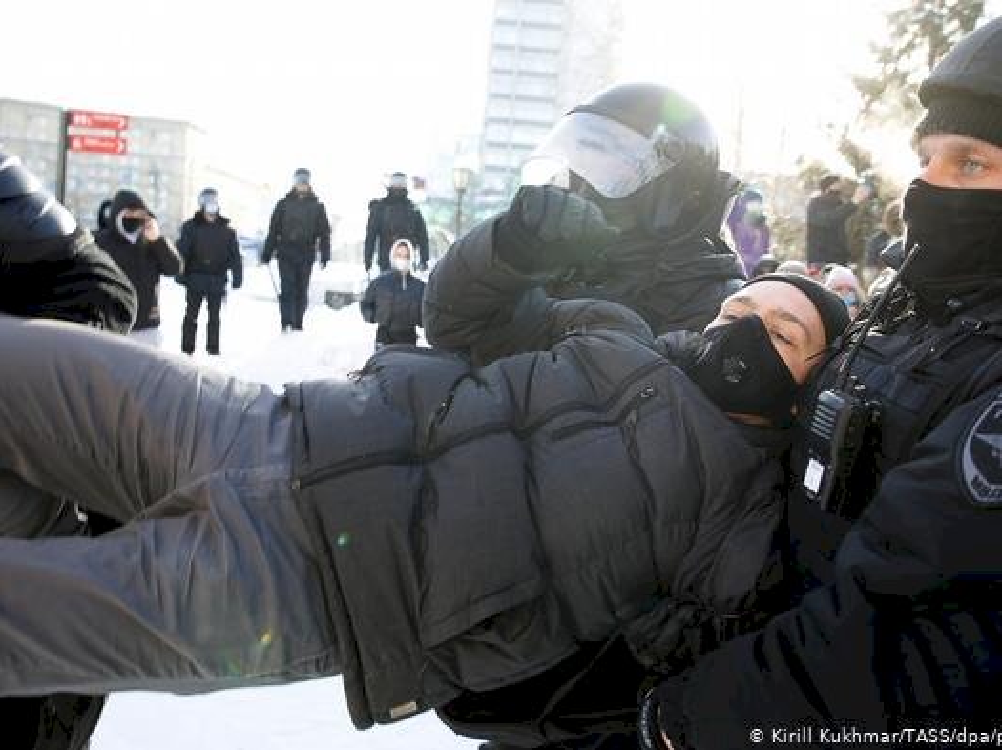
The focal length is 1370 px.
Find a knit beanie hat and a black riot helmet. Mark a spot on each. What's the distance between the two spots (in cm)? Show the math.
Knit beanie hat: pixel (817, 298), depth ≈ 195.5 cm
Black riot helmet: pixel (640, 161), depth ≈ 247.2 cm
Offset in the image plane ≈ 33.7 cm
Depth offset = 247.2 - 195.5 = 51.7 cm
Straight-line distance = √(offset in the image plane² + depth offset²) = √(33.7² + 51.7²) = 61.7 cm
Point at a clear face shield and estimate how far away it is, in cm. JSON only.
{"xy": [602, 155], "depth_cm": 247.5}
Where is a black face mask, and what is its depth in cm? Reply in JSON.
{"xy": [745, 371], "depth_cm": 183.4}
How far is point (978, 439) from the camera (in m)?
1.455
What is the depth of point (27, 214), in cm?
168.9
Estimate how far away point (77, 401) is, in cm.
167.5
